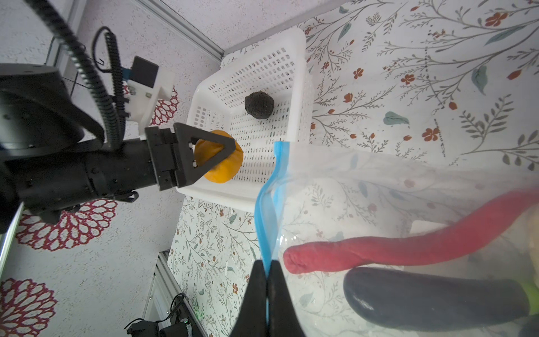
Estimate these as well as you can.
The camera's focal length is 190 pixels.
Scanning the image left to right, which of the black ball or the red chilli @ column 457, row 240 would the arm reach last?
the red chilli
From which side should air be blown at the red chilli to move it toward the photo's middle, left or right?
right
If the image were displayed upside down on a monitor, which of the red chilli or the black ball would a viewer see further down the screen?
the black ball
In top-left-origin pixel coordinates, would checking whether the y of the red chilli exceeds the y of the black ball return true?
yes
